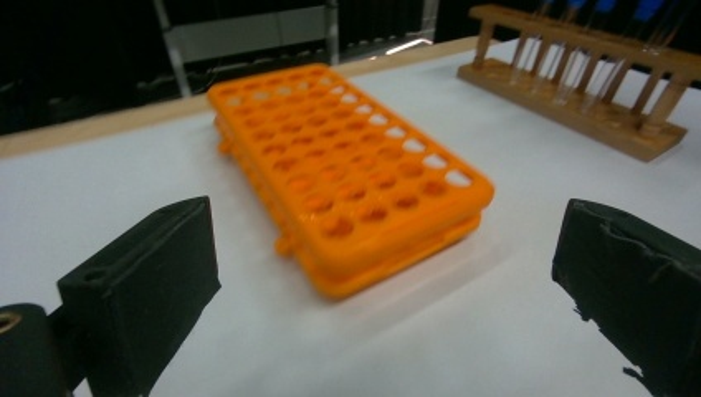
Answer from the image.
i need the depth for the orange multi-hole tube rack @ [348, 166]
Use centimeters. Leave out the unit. 24.0
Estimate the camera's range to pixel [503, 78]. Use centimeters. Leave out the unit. 44.0
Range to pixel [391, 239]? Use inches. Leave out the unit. 7.7
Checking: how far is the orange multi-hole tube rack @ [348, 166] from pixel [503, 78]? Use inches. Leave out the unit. 12.0
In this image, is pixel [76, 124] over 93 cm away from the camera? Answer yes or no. no
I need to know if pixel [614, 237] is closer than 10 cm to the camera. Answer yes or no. yes
